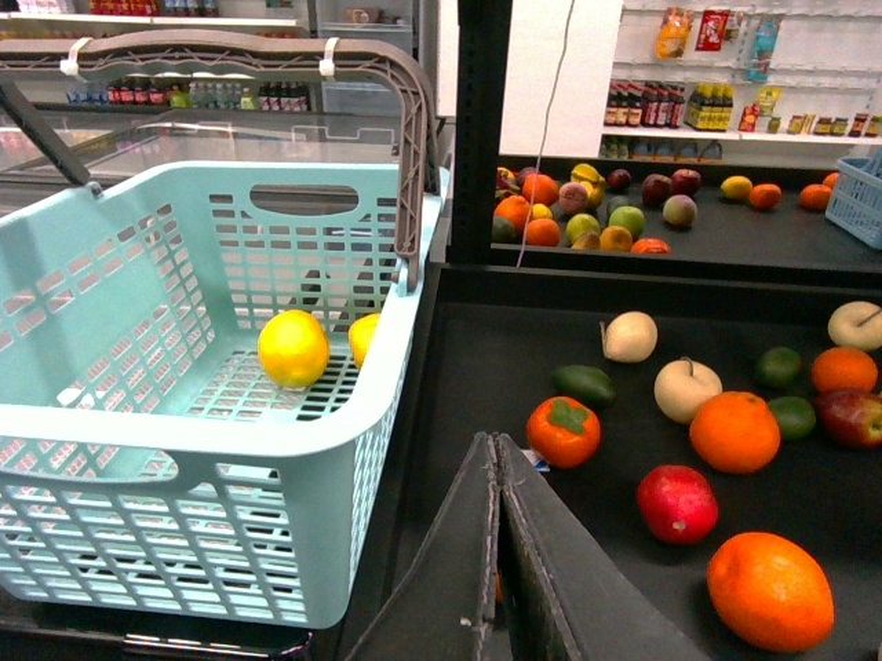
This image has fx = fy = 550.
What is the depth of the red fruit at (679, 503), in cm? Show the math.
True size ~ 7.0 cm
Opposite edges: (646, 520), (710, 488)
Size in pixels = sqrt((710 - 646)**2 + (520 - 488)**2) = 72 px
Distance from the camera = focal length * true size / size in pixels = 550 * 7.0 / 72 = 53.5 cm
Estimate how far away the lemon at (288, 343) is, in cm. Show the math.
True size ~ 6.8 cm
Opposite edges: (267, 323), (320, 375)
Size in pixels = sqrt((320 - 267)**2 + (375 - 323)**2) = 74 px
Distance from the camera = focal length * true size / size in pixels = 550 * 6.8 / 74 = 50.5 cm
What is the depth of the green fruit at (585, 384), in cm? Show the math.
True size ~ 8.6 cm
Opposite edges: (554, 370), (614, 397)
Size in pixels = sqrt((614 - 554)**2 + (397 - 370)**2) = 66 px
Distance from the camera = focal length * true size / size in pixels = 550 * 8.6 / 66 = 71.7 cm
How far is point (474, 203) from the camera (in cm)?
93.5
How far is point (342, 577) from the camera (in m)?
0.292
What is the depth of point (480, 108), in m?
0.854
